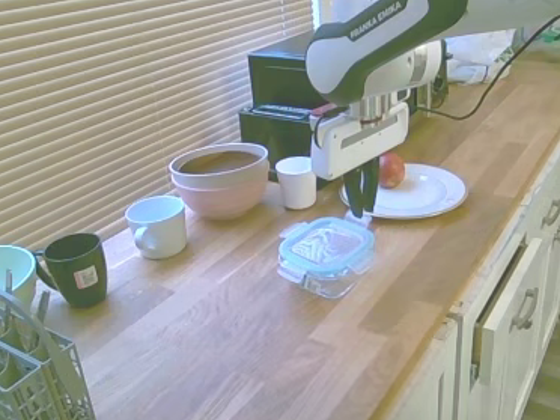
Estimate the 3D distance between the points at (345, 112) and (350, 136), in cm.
3.5
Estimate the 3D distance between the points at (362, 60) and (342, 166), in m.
0.225
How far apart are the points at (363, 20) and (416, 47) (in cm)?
6.8
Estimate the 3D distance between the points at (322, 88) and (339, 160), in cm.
15.6
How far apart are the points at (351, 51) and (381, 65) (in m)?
0.040
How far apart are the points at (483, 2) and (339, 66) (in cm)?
18.7
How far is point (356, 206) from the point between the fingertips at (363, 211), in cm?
1.8
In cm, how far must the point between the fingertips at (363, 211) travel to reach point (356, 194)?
4.0
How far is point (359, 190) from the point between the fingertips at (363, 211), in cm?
5.1
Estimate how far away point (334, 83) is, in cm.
69.1
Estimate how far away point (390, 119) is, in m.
0.913
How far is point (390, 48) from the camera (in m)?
0.616
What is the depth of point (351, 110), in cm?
83.5
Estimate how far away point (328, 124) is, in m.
0.824
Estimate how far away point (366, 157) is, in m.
0.888
